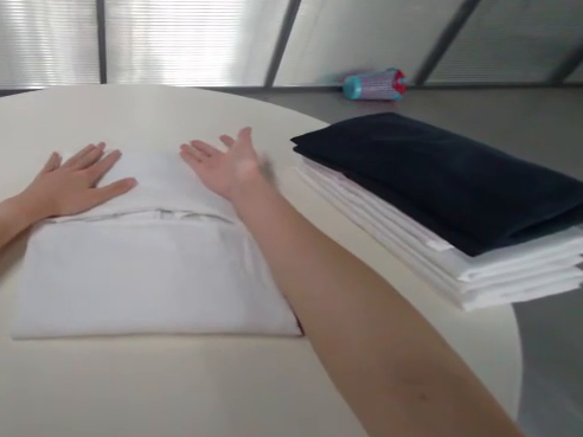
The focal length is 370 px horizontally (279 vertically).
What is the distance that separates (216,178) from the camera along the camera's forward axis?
46.7 cm

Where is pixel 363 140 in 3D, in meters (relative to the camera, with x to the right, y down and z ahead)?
(0.079, -0.114, 0.460)

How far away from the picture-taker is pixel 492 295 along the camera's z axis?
459 mm

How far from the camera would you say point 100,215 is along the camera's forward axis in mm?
389

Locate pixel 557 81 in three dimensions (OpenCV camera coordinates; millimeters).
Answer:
(2139, -1565, 3886)

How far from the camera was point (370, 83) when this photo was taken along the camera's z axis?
2.506 metres

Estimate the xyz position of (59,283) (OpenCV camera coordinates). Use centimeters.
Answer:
(-19.3, 8.3, 31.2)

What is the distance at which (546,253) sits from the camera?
1.549ft

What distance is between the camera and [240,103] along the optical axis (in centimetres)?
71.4

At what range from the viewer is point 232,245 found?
403 millimetres

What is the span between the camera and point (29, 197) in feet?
1.116

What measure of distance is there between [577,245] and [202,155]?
375 millimetres

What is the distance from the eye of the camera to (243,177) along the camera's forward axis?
0.447 m
